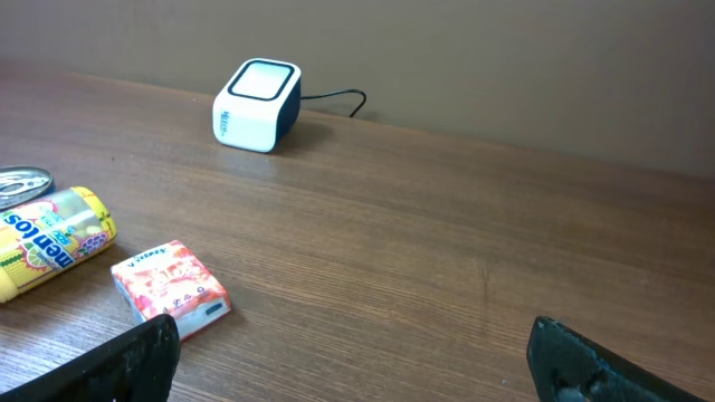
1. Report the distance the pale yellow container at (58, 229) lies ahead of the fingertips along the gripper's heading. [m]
About 0.16 m.
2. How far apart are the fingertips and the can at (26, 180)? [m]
About 0.39 m.
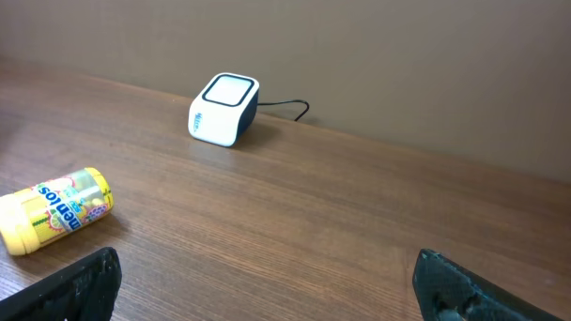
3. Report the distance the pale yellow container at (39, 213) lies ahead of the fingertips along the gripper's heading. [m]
About 0.15 m.
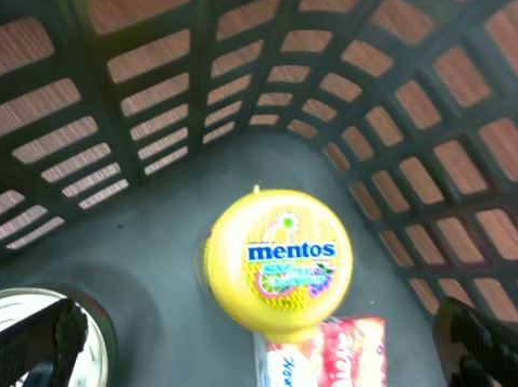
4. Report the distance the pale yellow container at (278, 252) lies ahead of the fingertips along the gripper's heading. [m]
About 0.03 m.
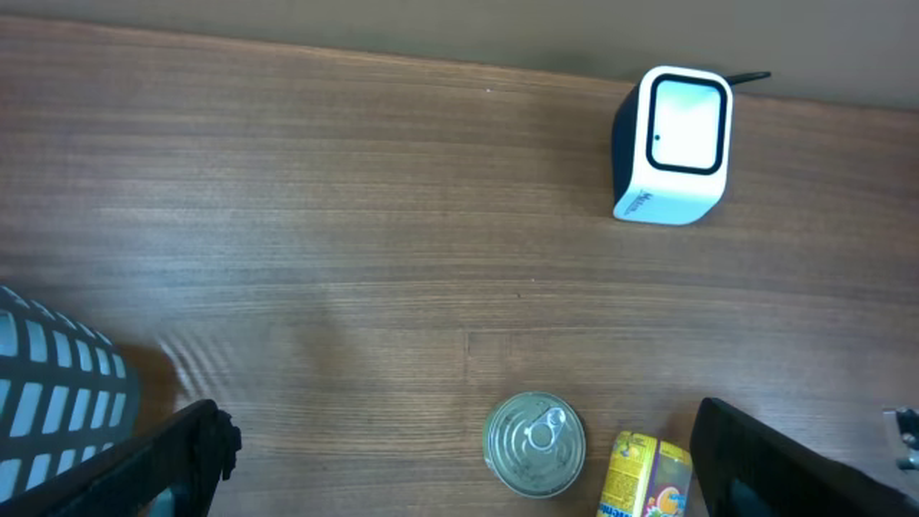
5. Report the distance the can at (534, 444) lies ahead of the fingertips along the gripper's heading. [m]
About 0.18 m.
